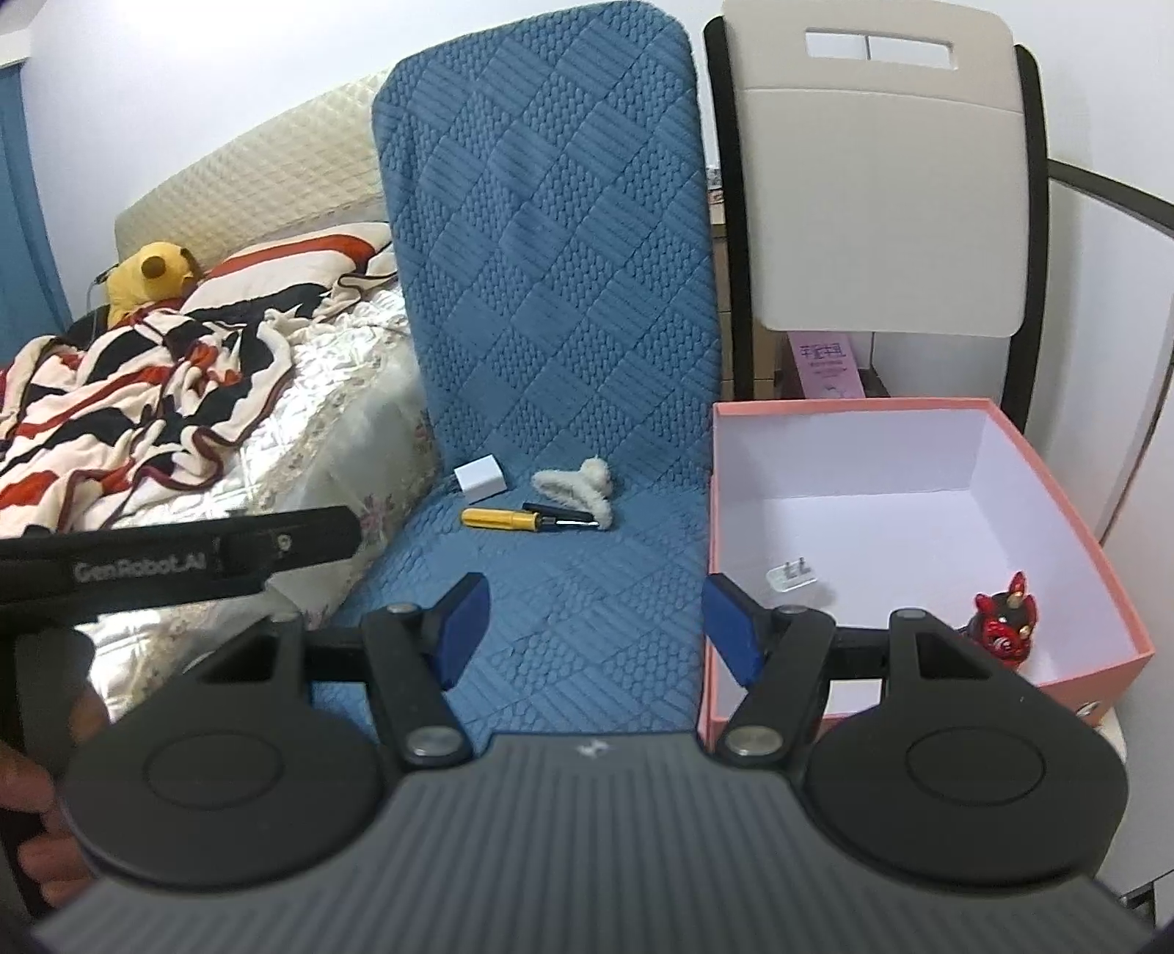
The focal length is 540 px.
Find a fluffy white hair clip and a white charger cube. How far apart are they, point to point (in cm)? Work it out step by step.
Fluffy white hair clip: at (579, 483), depth ≈ 56.1 cm
White charger cube: at (481, 478), depth ≈ 61.4 cm
Gap in the image plane ≈ 11.6 cm
Depth gap = 61.4 - 56.1 = 5.3 cm
Total distance = sqrt(gap in the image plane^2 + depth gap^2) = sqrt(11.6^2 + 5.3^2) = 12.8 cm
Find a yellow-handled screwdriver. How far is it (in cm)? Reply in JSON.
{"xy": [501, 519], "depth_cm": 56.8}
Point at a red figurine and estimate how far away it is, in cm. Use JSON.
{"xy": [1004, 609], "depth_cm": 26.8}
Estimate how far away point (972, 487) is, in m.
0.46
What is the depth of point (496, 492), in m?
0.61
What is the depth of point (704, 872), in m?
0.04
